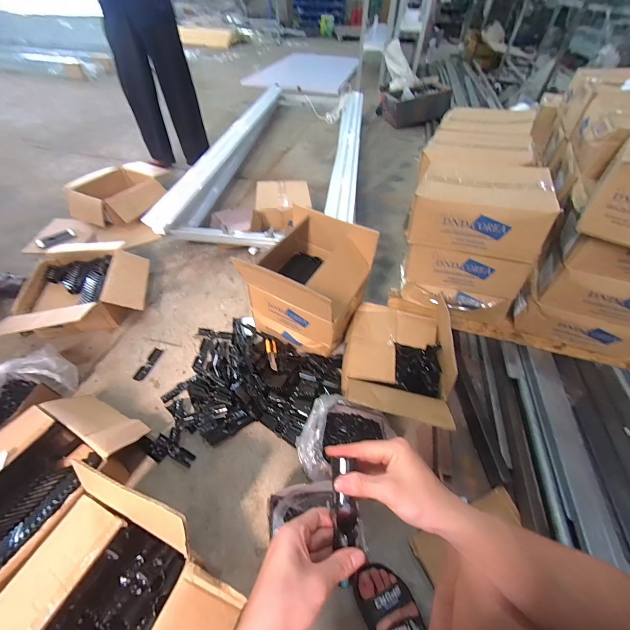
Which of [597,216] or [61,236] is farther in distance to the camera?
[61,236]

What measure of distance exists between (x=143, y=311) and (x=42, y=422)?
1.689 ft

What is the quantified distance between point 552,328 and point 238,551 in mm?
1045

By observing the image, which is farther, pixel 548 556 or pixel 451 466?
pixel 451 466

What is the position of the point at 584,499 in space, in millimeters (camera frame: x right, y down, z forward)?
(654, 448, 725)

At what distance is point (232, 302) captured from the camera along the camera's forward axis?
121.7 centimetres

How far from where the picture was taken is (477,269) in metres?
0.82

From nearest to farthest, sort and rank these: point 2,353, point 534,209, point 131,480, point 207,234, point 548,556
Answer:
1. point 548,556
2. point 534,209
3. point 131,480
4. point 2,353
5. point 207,234

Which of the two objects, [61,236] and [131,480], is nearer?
[131,480]

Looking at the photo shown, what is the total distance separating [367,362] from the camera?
896mm

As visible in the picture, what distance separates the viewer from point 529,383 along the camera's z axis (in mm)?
942

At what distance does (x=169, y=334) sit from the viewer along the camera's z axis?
3.651 feet

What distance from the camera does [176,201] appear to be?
1457mm

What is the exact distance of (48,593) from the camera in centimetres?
50.7

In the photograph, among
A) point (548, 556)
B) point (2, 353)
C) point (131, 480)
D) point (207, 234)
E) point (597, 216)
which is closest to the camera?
point (548, 556)

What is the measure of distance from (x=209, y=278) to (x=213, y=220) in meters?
0.29

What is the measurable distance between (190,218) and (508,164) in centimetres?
128.0

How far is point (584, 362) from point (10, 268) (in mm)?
2418

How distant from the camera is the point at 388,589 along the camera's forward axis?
625 millimetres

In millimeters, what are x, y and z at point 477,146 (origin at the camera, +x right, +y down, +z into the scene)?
(545, -565, 999)

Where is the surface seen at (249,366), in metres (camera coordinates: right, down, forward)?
(-0.208, 0.163, 0.943)

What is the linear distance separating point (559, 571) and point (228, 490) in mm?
688

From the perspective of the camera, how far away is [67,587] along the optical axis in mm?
511
